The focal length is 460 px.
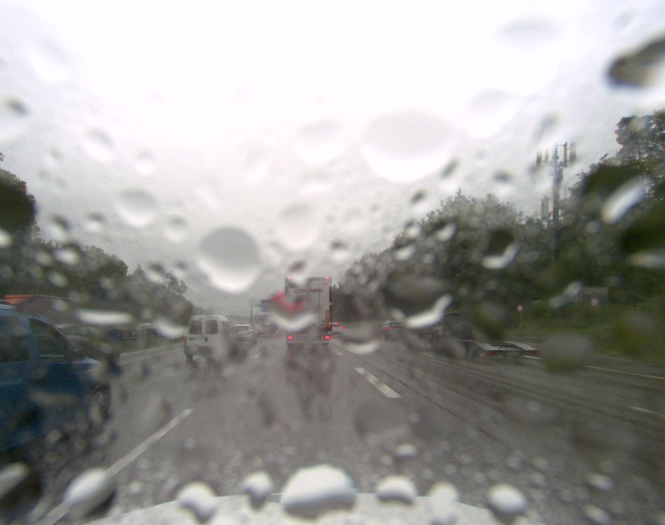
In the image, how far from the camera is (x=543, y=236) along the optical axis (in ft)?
219

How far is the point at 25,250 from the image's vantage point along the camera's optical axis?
74.9 m

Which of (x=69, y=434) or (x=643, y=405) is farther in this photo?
(x=643, y=405)

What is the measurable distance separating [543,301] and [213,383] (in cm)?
4204

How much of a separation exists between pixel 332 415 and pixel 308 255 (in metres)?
8.72

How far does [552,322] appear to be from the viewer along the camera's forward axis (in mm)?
43183

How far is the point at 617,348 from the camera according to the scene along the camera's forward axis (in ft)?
66.6

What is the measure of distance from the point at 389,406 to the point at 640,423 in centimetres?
364

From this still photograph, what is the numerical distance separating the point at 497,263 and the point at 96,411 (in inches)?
1825

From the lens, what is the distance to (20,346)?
4.60m

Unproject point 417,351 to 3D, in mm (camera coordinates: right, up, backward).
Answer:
(4035, -4365, -22329)

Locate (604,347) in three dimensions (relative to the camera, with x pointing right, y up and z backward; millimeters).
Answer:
(11983, -3859, -21095)

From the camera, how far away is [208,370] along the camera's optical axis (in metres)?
18.2

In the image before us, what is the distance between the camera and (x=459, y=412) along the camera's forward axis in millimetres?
7361

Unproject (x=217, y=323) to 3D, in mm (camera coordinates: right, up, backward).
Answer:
(-4802, -2493, -18477)

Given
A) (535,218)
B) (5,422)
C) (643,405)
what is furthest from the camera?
(535,218)

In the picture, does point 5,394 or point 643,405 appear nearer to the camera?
point 5,394

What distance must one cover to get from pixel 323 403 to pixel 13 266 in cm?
6714

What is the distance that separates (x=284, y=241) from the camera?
82.6 feet

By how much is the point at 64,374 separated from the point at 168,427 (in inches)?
64.9

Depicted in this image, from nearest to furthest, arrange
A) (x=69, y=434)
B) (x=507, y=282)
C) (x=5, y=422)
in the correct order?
(x=5, y=422) → (x=69, y=434) → (x=507, y=282)

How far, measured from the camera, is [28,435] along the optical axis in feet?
14.8

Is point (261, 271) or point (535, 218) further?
point (535, 218)
